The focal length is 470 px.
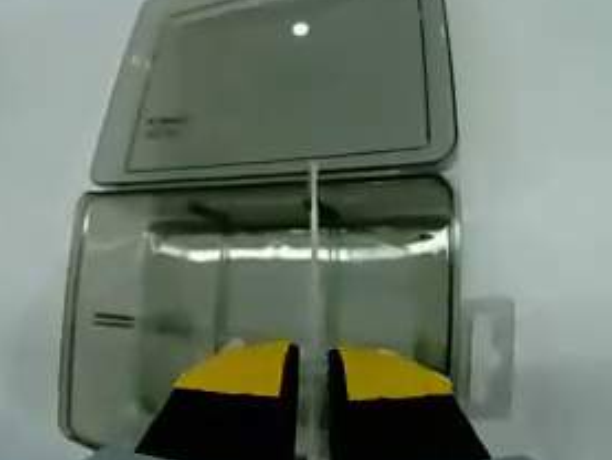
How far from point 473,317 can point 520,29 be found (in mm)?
131

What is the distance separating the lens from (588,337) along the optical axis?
150 millimetres

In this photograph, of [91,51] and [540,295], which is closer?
[540,295]

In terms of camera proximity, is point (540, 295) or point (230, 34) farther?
point (230, 34)

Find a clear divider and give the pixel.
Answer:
[312, 235]

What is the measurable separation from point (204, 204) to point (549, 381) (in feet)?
0.510

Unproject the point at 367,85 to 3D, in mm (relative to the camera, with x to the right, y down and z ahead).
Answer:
(25, -57, 178)

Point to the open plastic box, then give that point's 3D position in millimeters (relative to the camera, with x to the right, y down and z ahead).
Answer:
[76,328], at (-101, 48, 189)

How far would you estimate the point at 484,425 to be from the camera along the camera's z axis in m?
0.159

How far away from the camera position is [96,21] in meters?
0.296

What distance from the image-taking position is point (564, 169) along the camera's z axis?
16.3cm

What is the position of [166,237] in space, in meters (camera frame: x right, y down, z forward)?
(-0.069, 0.005, 0.228)

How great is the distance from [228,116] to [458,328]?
0.131 m

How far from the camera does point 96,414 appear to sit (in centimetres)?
19.0

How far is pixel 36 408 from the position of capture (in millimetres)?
249

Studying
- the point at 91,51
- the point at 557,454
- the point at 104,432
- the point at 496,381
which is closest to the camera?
the point at 496,381

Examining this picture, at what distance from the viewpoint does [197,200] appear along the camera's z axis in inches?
7.54

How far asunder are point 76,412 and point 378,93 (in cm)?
19.0

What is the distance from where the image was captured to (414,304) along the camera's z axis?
177mm
